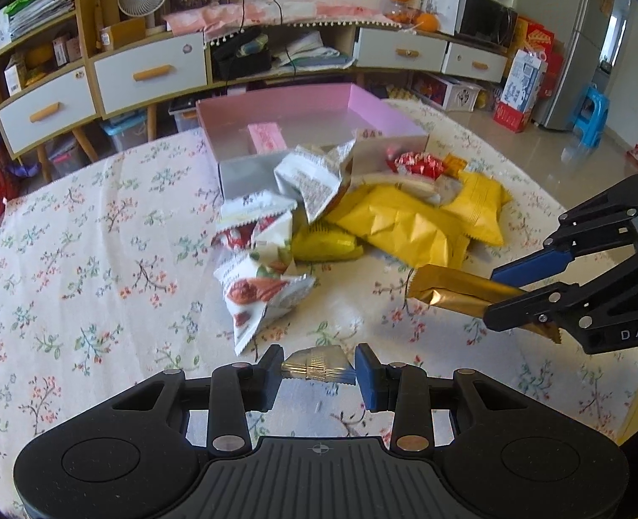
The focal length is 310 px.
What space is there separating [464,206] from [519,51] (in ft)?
5.218

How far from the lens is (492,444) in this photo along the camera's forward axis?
0.052 meters

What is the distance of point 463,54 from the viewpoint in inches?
45.22

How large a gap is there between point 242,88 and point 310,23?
34.5 cm

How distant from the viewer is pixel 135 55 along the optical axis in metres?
0.699

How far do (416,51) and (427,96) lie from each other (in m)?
0.412

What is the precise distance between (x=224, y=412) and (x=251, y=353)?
143mm

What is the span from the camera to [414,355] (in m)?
0.210

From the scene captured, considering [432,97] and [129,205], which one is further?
[432,97]

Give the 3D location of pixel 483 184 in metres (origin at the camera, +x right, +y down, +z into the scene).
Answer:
(0.177, -0.083, 0.299)

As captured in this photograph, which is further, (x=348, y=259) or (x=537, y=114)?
(x=537, y=114)

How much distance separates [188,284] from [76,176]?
300 mm

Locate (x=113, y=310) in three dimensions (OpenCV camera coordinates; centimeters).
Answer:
(-17.4, 4.0, 22.2)

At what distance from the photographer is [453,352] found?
210 millimetres

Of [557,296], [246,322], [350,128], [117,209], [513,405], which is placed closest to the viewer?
[513,405]

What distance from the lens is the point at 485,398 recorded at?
0.078 meters

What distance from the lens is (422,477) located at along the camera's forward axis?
1.83 inches

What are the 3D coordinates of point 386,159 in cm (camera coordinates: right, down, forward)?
(7.8, -11.8, 35.0)

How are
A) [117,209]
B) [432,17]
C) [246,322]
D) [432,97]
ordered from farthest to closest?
1. [432,97]
2. [432,17]
3. [117,209]
4. [246,322]

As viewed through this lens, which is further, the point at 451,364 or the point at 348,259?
the point at 348,259

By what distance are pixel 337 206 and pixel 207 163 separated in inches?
7.82

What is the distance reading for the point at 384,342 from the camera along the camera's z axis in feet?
0.709

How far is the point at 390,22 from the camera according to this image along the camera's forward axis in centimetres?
96.6
